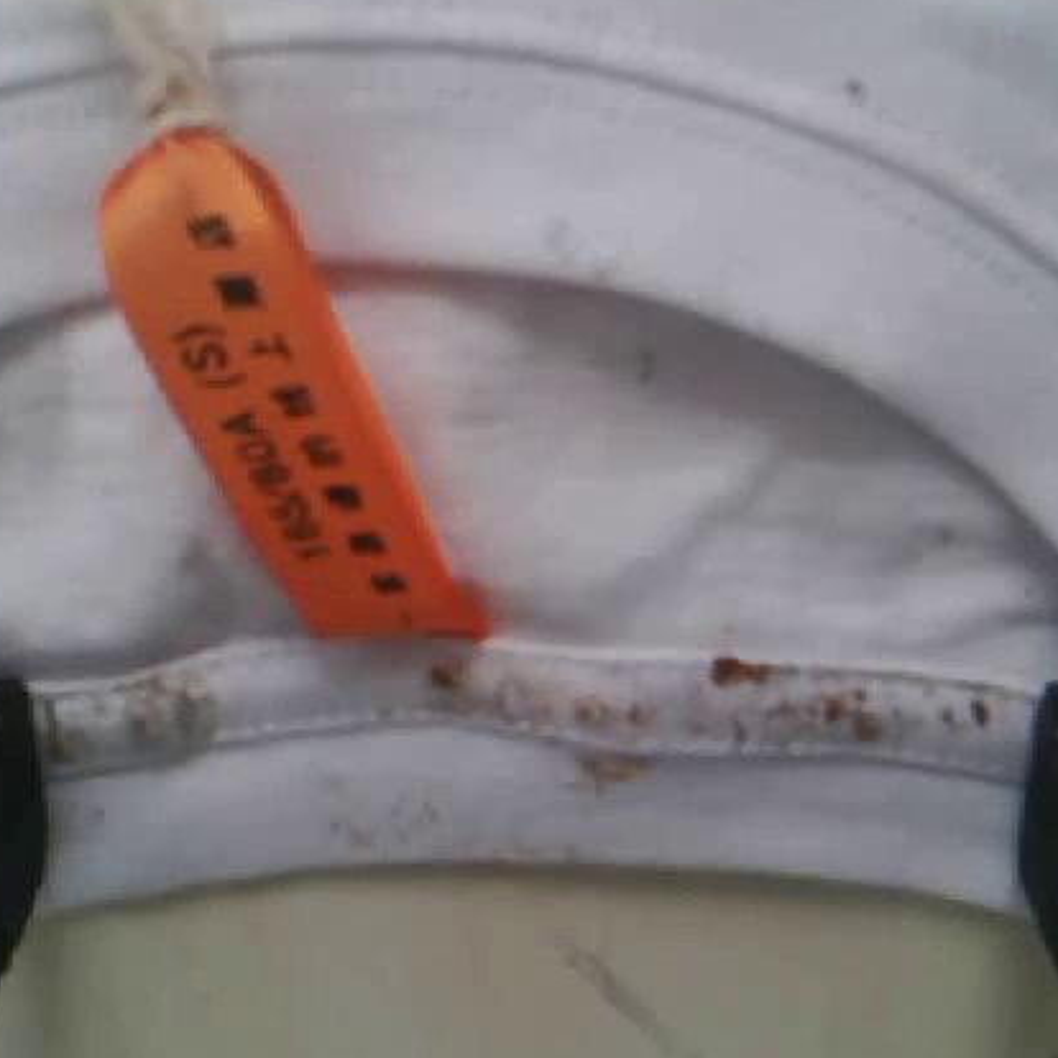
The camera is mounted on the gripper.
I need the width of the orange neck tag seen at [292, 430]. 1.3 centimeters
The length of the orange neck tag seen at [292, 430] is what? 4.4 centimeters
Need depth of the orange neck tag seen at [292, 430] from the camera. 9.4 centimeters
